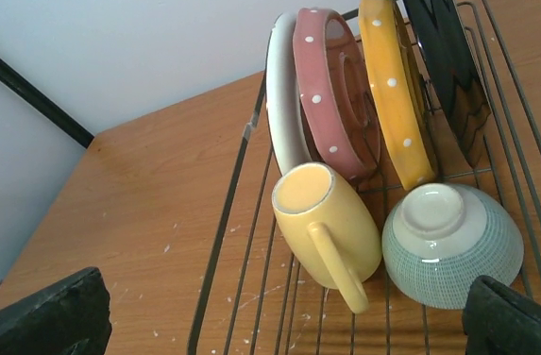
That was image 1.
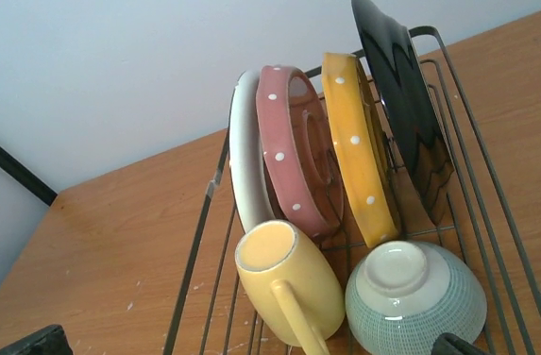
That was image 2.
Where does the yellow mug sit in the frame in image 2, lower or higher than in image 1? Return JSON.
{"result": "lower"}

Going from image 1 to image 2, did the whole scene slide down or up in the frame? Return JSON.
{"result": "down"}

